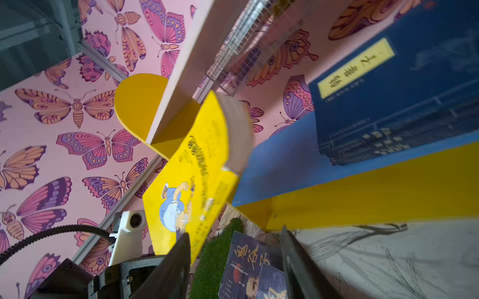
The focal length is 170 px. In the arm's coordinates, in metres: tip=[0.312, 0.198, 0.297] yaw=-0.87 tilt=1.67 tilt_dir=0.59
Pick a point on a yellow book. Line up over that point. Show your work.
Yellow book: pixel (185, 197)
Spot straight below the gripper: below the picture
Error right in the picture ≈ -0.070 m
Error up in the picture ≈ 0.103 m
Picture right, in the arm's axes = (cos(yaw), sin(yaw)) = (cos(-0.87), sin(-0.87)) = (0.645, -0.764)
Picture up, in the arm's axes = (-sin(yaw), cos(yaw)) = (0.764, 0.645)
Move = error right × picture right + error up × picture up = -0.070 × (0.645, -0.764) + 0.103 × (0.764, 0.645) = (0.034, 0.120) m
New position = tip + move = (0.312, 0.198) + (0.034, 0.120) = (0.346, 0.318) m
Length of the move = √(0.034² + 0.120²) = 0.125 m
Lined up before the move (within 0.02 m)? 0.125 ≥ 0.02, so no
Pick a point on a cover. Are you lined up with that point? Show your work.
Cover: pixel (250, 254)
Spot straight below the gripper: below the picture
Error right in the picture ≈ -0.196 m
Error up in the picture ≈ 0.241 m
Picture right, in the arm's axes = (cos(yaw), sin(yaw)) = (cos(-0.87), sin(-0.87)) = (0.645, -0.764)
Picture up, in the arm's axes = (-sin(yaw), cos(yaw)) = (0.764, 0.645)
Move = error right × picture right + error up × picture up = -0.196 × (0.645, -0.764) + 0.241 × (0.764, 0.645) = (0.058, 0.305) m
New position = tip + move = (0.312, 0.198) + (0.058, 0.305) = (0.370, 0.503) m
Length of the move = √(0.058² + 0.305²) = 0.310 m
Lined up (within 0.02 m)? 0.310 ≥ 0.02, so no
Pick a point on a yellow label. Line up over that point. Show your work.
Yellow label: pixel (380, 52)
Spot straight below the gripper: below the picture
Error right in the picture ≈ 0.211 m
Error up in the picture ≈ 0.163 m
Picture right, in the arm's axes = (cos(yaw), sin(yaw)) = (cos(-0.87), sin(-0.87)) = (0.645, -0.764)
Picture up, in the arm's axes = (-sin(yaw), cos(yaw)) = (0.764, 0.645)
Move = error right × picture right + error up × picture up = 0.211 × (0.645, -0.764) + 0.163 × (0.764, 0.645) = (0.261, -0.056) m
New position = tip + move = (0.312, 0.198) + (0.261, -0.056) = (0.573, 0.142) m
Length of the move = √(0.261² + (-0.056)²) = 0.267 m
Lined up before the move (within 0.02 m)? 0.267 ≥ 0.02, so no
